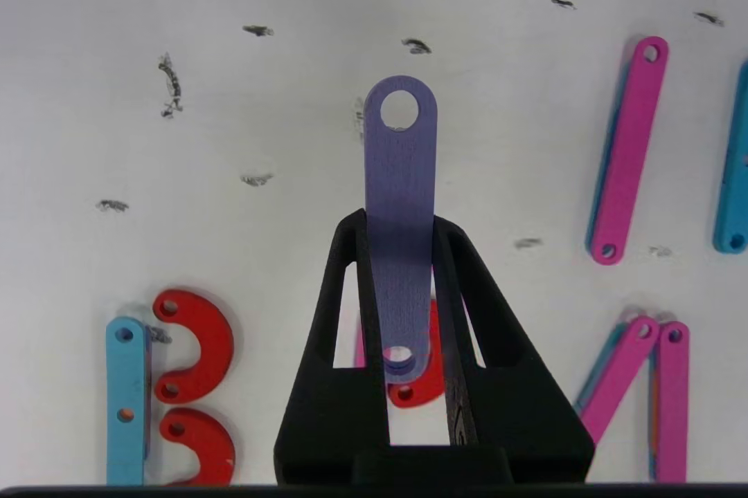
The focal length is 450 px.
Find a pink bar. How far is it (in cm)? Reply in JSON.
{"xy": [635, 120], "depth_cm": 25.3}
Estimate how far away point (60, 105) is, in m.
0.235
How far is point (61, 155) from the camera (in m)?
0.239
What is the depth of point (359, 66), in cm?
24.7
